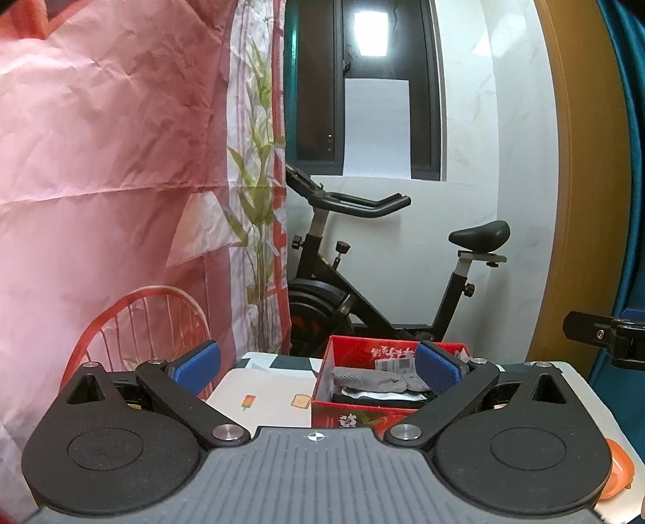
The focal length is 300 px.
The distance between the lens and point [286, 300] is 106.4 cm.
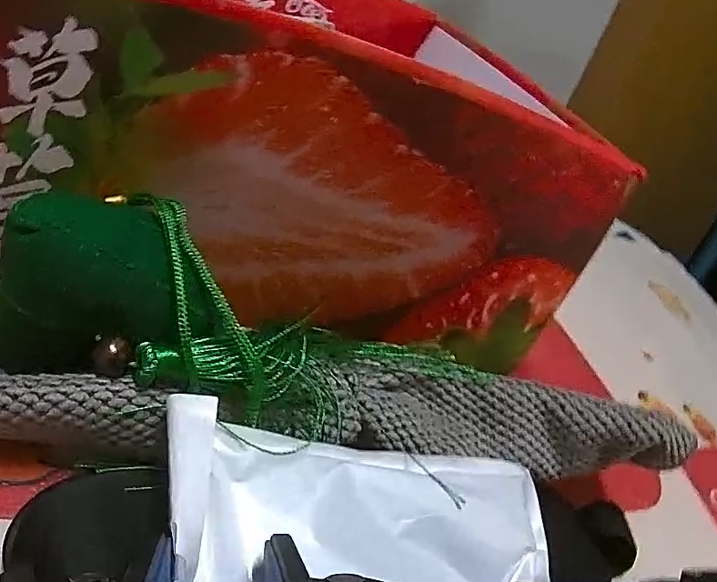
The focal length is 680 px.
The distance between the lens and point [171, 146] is 21.0 cm.
